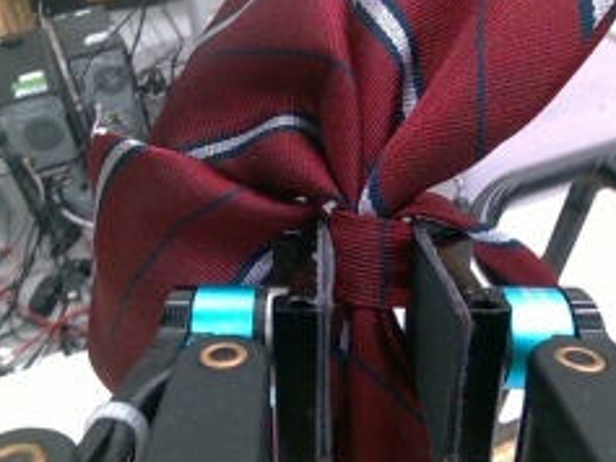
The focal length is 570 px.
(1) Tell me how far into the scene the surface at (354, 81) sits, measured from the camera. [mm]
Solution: around 97mm
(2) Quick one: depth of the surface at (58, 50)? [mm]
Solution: around 1412mm
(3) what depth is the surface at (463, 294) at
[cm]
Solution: around 7.9cm
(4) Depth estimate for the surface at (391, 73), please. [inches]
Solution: around 3.8in
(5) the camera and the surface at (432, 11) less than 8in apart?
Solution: yes
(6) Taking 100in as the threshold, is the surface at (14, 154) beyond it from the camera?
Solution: no
